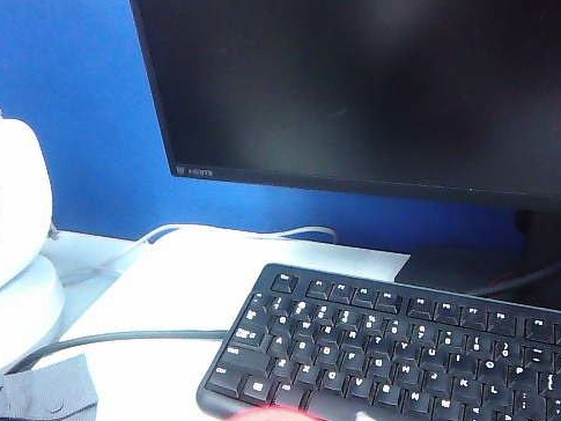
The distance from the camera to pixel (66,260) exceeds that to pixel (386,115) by 33.1 centimeters.
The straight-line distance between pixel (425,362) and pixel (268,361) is 11.2 centimeters.
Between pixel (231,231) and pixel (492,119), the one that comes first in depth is pixel (492,119).
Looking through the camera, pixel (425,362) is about 36.9 centimeters away.
